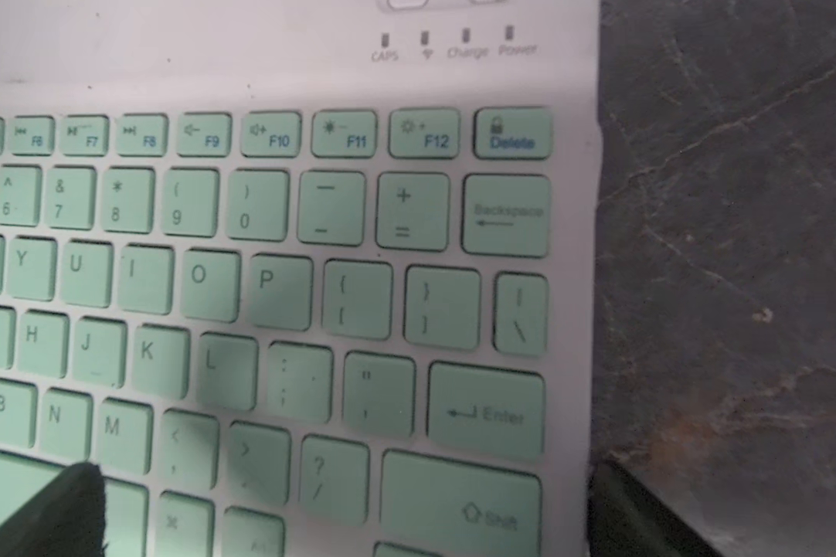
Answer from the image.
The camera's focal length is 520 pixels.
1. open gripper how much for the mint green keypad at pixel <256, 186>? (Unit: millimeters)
Around 14 mm across.
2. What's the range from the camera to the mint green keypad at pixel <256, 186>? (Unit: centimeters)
That's 11.1 cm.
